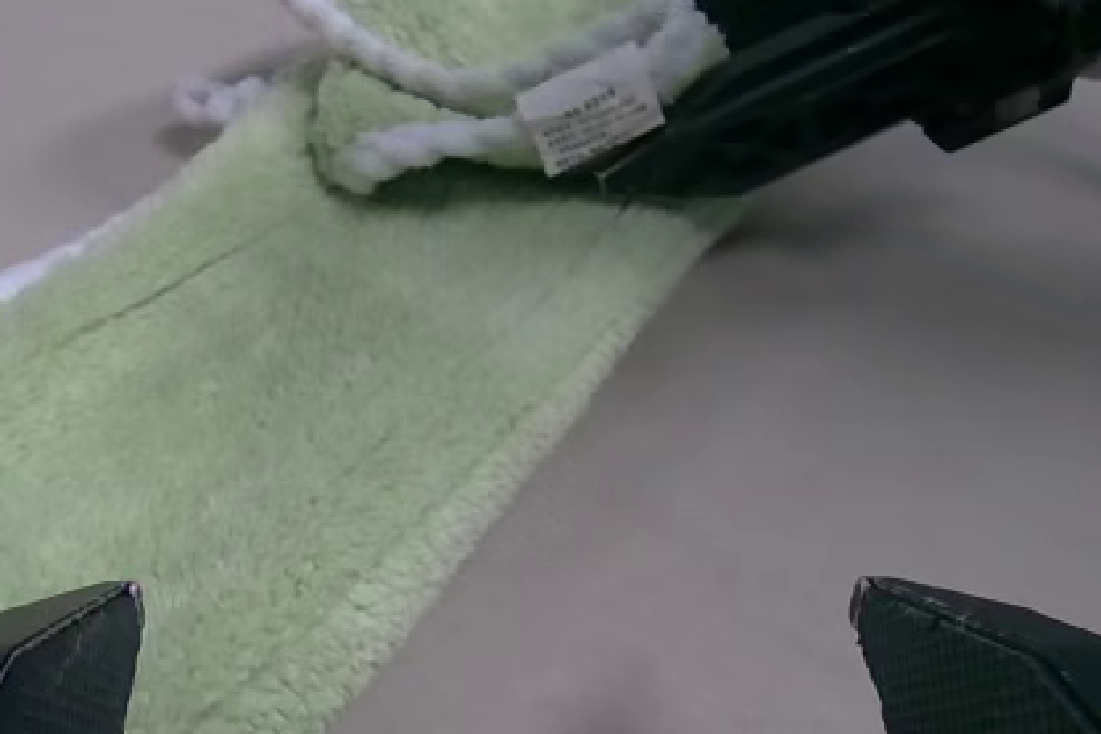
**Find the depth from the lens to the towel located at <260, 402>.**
approx. 6.8 inches

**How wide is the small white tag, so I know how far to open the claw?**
approx. 0.6 inches

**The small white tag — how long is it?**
approx. 0.9 inches

